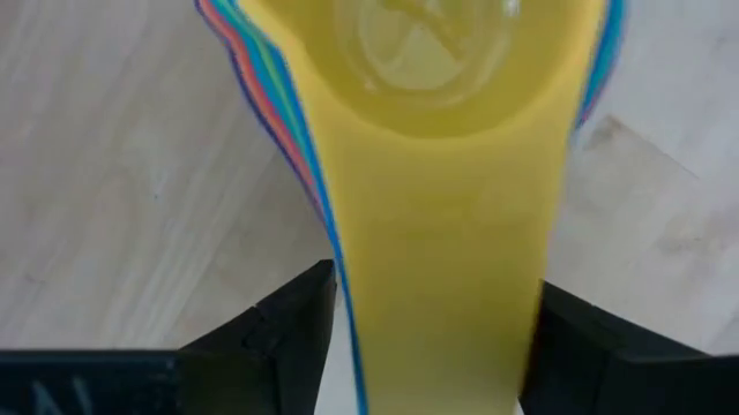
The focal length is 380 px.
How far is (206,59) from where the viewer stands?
0.416ft

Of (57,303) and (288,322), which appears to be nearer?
(288,322)

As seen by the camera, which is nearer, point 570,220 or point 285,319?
point 285,319

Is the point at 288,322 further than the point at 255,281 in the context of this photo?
No

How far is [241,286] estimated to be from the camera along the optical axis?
0.138m

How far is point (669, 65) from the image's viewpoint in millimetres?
137

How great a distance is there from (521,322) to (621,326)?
1.8 cm

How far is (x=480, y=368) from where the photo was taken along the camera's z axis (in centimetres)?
7.4

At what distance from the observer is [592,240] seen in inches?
5.67

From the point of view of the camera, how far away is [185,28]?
12.5 centimetres

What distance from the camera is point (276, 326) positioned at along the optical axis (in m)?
0.066

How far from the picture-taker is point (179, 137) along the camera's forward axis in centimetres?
13.0

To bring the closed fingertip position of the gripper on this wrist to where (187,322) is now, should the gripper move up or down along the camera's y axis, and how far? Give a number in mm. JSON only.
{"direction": "down", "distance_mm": 23}

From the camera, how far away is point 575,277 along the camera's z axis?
14.6cm

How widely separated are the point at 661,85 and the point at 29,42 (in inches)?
8.69

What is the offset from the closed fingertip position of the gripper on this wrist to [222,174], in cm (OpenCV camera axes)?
(-6.3, -3.1, 2.3)

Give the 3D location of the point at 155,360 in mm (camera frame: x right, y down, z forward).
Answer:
(-20, 14, 35)

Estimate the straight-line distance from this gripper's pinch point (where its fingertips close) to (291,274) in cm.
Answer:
5.0

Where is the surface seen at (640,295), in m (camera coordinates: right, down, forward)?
(0.108, 0.034, 0.148)

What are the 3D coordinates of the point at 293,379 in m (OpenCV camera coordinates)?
(-0.014, 0.031, 0.069)

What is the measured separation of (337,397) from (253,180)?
8.9 cm

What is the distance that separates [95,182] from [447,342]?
0.130m

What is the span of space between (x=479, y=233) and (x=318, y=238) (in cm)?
8.2

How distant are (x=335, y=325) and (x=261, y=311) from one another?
0.245ft

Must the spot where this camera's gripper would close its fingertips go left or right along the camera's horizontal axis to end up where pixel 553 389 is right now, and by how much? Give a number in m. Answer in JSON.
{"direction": "right", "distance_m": 0.025}
